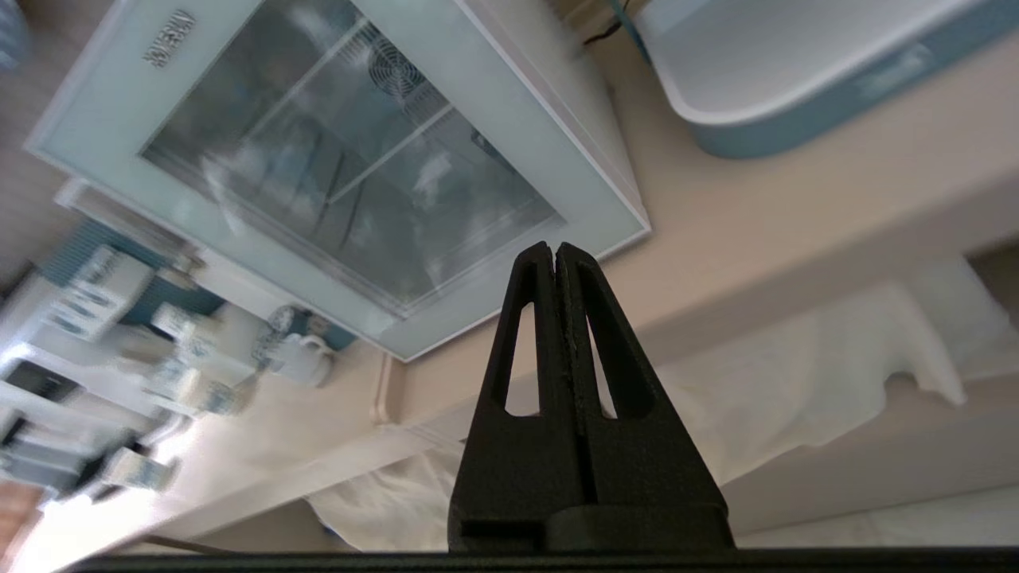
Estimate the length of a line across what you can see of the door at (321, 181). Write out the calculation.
Physical size ≈ 53.5 cm
Opposite edges: (90, 181), (635, 181)
Apparent size = 635 − 90 = 545 px
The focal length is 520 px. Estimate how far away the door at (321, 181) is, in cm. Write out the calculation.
Depth = focal length × physical size ÷ apparent size = 520 × 53.5 ÷ 545 = 51.0 cm
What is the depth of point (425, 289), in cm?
62.5
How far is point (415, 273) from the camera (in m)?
0.617
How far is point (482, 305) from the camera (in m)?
0.601
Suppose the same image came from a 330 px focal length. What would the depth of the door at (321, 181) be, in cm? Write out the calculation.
Depth = focal length × physical size ÷ apparent size = 330 × 53.5 ÷ 545 = 32.4 cm
